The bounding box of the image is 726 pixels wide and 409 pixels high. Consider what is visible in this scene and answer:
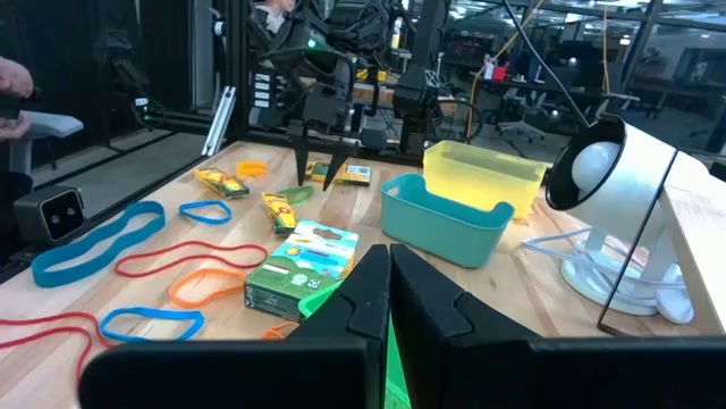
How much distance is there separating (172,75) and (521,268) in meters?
3.35

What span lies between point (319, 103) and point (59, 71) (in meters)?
3.10

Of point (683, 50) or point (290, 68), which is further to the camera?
point (683, 50)

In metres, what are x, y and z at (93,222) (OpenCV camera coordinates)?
(-0.310, 0.022, 0.424)

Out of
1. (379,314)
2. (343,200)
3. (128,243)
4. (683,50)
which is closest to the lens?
(379,314)

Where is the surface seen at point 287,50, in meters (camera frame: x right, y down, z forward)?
(-0.095, -0.198, 0.477)

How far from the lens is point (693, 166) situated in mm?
325

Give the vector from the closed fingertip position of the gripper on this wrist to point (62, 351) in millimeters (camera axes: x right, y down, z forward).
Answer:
(-229, 90, 159)

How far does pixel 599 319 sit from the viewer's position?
0.36 meters

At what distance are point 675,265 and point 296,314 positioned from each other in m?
0.38

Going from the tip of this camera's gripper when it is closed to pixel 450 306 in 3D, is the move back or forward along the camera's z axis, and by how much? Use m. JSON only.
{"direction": "back", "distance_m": 0.041}

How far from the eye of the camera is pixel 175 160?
312.0 cm

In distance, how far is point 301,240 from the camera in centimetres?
39.2

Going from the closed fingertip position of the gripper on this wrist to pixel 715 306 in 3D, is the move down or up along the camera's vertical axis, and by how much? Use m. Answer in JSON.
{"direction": "down", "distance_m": 0.025}

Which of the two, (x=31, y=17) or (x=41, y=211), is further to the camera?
(x=31, y=17)

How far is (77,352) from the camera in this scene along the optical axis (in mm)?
268

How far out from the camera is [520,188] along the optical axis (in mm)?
562

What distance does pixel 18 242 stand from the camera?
0.37 meters

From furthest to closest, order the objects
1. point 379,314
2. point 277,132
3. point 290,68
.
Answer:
point 277,132 > point 290,68 > point 379,314

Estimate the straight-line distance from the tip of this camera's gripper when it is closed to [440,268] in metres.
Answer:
0.33

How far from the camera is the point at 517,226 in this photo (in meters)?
0.55

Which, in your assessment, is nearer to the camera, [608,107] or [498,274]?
[498,274]

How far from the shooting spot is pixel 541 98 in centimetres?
352.0

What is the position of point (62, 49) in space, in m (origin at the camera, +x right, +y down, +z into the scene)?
(-2.115, -1.092, 2.596)

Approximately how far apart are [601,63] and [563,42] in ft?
1.37

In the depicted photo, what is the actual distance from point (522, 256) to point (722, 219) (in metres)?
0.22

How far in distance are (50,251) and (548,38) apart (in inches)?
173.62
